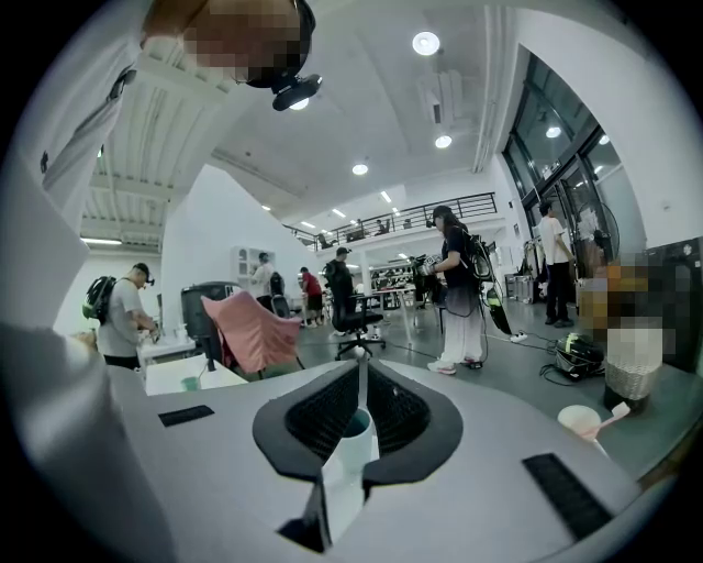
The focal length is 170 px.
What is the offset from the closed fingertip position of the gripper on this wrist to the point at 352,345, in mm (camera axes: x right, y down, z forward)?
(-87, 739, 1829)

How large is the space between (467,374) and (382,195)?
7524mm

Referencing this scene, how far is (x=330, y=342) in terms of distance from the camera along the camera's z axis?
2564mm

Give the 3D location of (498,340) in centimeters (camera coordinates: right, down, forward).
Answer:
(166.8, 72.0, 159.4)

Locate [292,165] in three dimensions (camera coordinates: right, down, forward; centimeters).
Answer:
(-248.3, -426.5, 517.1)

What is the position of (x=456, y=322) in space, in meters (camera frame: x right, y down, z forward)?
(0.801, 0.349, 1.243)

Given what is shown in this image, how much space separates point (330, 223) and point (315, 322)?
20.478 ft

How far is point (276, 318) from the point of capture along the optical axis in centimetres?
116.7

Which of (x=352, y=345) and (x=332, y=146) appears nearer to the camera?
(x=352, y=345)

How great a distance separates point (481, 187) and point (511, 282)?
3448 mm

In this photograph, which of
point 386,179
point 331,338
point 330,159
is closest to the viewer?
point 331,338

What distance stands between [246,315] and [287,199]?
25.967 feet

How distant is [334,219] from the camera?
8.457 meters

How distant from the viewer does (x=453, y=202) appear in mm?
5145

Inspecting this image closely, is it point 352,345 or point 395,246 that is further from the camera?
point 395,246

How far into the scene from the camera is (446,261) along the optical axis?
1.211 m

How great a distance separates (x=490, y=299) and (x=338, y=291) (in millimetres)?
1475

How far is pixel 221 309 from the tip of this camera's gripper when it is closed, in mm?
1247

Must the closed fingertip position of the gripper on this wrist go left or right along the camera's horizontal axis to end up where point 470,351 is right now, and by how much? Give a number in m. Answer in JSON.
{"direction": "right", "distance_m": 0.963}

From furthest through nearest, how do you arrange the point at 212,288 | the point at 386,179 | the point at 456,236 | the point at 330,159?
1. the point at 386,179
2. the point at 330,159
3. the point at 212,288
4. the point at 456,236

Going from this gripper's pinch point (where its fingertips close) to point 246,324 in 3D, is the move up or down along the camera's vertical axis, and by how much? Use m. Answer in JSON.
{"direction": "down", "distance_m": 0.257}

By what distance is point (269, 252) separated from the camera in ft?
11.949

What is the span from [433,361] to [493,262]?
550.8cm

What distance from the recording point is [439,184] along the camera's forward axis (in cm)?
534.0

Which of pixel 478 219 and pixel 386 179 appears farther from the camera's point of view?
pixel 386 179

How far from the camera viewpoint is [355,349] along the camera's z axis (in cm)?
210.2

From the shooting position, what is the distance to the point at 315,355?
202.1 cm
